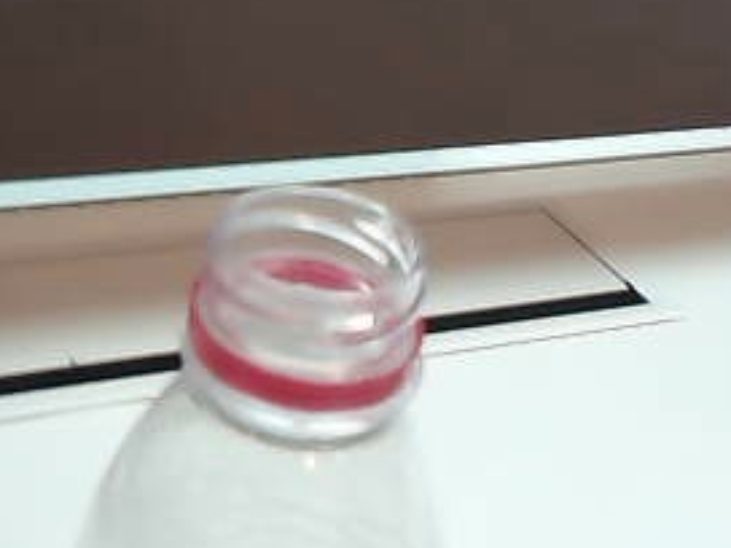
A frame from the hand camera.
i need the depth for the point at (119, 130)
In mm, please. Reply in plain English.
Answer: Looking through the camera, the point at (119, 130) is about 580 mm away.
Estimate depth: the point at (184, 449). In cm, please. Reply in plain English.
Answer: The camera is separated from the point at (184, 449) by 16.2 cm.
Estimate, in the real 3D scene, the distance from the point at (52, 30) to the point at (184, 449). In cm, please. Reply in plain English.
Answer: The point at (52, 30) and the point at (184, 449) sit about 40.9 cm from each other.
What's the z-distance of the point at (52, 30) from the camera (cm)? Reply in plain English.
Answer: The point at (52, 30) sits 53.1 cm from the camera.
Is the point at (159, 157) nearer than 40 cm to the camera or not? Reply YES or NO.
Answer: NO
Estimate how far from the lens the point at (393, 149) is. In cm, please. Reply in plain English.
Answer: The camera is separated from the point at (393, 149) by 66.7 cm.
